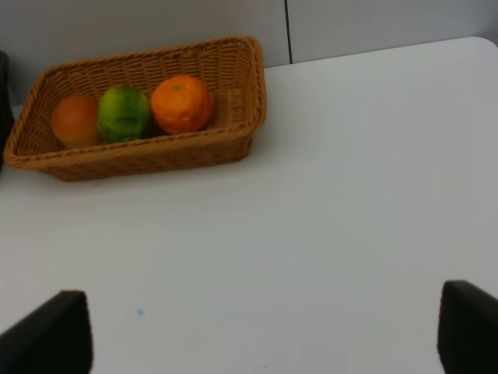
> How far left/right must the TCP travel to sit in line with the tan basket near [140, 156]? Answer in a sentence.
The horizontal offset in the image from the tool tip to the tan basket is 0.119 m to the left.
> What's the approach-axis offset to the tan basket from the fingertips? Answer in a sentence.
Counting only the direction the gripper points, the tan basket is ahead of the jaw tips by 0.386 m.
